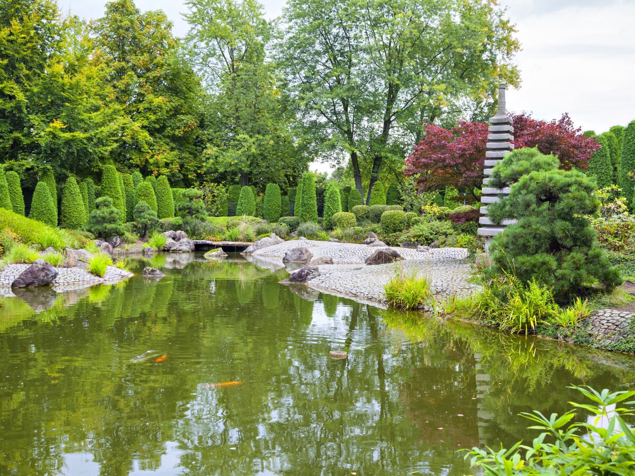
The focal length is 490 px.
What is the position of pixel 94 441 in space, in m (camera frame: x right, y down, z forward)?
(-1.50, 1.37, 3.32)

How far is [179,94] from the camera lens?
91.6ft

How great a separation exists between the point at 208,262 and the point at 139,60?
50.0 feet

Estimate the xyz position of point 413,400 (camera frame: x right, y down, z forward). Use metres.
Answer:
(0.80, 1.36, 4.12)

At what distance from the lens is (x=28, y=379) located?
14.8ft

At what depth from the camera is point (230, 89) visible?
88.2 feet

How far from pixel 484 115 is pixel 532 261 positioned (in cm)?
2051

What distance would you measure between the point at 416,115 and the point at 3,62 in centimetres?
1751

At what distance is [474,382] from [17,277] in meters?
9.11

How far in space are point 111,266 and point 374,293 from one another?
21.1ft

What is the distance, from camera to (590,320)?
617 centimetres

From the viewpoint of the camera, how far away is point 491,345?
5.99 meters

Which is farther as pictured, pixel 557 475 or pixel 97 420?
pixel 97 420

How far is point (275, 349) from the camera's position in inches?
221

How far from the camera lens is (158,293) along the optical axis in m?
9.27

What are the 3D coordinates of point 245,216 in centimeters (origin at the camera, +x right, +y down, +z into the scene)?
(-338, -101, 2322)

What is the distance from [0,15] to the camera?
1853cm

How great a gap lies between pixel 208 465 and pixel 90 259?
9.65m

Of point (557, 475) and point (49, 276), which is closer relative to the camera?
point (557, 475)

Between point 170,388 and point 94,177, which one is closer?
point 170,388

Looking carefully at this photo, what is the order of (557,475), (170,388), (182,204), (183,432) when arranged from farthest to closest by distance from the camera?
(182,204) → (170,388) → (183,432) → (557,475)

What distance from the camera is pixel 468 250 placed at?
12078 millimetres

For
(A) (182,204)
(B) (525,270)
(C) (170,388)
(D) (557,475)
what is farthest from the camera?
(A) (182,204)
